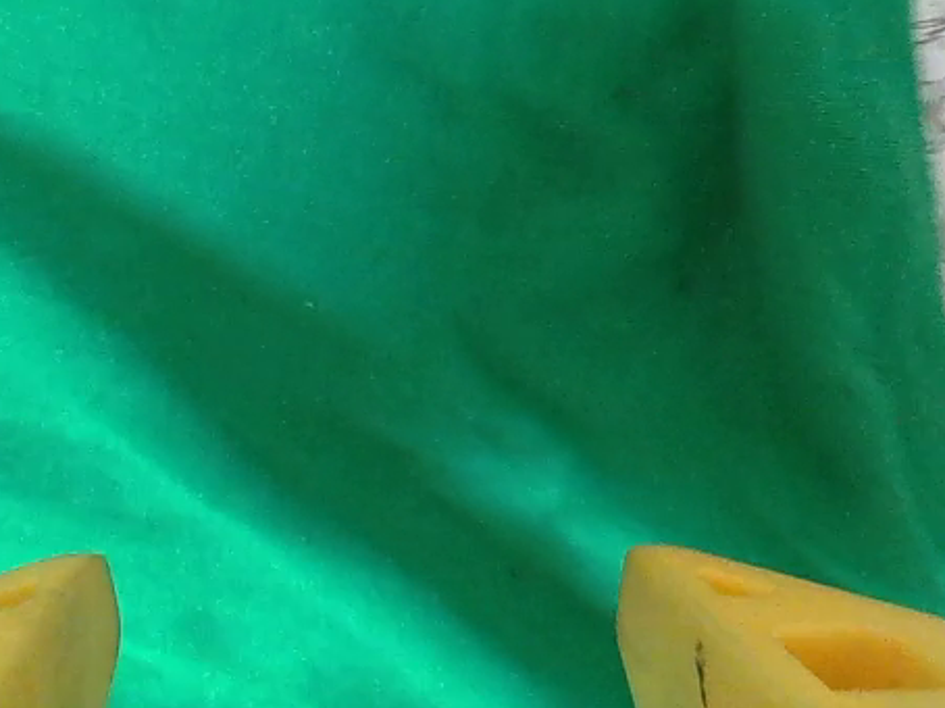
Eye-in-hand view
Operator: Please report the distance between the fingertips and the green cloth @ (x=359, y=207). Say it as you would aloud.
Robot: Eighty-three millimetres.
